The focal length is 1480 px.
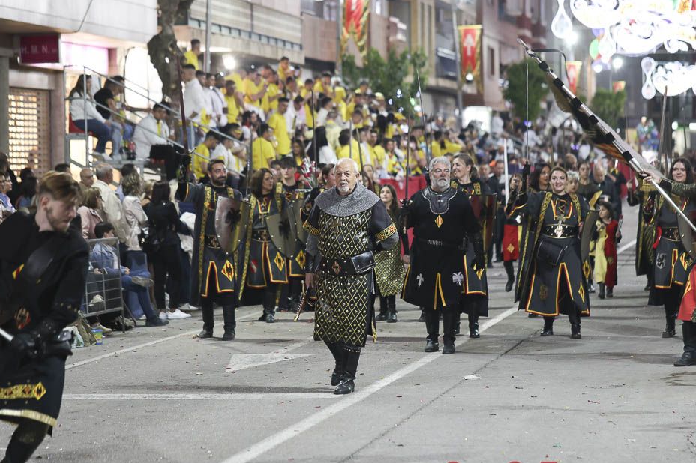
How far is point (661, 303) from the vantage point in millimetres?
16795

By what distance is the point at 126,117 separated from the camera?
23288 millimetres

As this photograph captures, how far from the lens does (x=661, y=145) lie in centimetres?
1658

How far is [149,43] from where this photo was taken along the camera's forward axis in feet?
77.7

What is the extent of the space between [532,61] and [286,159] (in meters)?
39.7

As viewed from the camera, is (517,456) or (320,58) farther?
(320,58)

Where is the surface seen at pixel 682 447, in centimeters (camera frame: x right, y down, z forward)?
(193, 125, 851)

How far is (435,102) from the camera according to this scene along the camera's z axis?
59573 millimetres

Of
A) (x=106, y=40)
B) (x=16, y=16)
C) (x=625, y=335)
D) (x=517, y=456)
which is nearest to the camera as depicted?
(x=517, y=456)

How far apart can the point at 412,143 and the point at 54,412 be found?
74.2 ft

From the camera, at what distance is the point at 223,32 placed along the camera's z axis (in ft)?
110

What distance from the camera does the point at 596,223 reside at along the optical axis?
18.5 meters

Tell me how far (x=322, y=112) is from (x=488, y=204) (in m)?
12.7

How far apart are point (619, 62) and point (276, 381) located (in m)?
38.3

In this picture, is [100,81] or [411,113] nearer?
[100,81]

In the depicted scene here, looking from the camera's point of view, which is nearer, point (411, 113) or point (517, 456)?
point (517, 456)

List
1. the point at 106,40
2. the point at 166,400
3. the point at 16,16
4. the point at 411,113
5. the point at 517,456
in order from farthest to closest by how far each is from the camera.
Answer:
the point at 411,113 → the point at 106,40 → the point at 16,16 → the point at 166,400 → the point at 517,456

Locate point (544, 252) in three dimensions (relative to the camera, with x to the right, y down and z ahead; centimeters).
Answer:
(194, 20, 1467)

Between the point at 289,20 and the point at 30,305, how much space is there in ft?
105

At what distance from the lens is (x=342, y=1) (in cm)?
4162

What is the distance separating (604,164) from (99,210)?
63.8ft

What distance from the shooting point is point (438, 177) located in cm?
1350

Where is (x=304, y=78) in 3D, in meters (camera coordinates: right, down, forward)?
(-1.19, -4.16, 40.21)
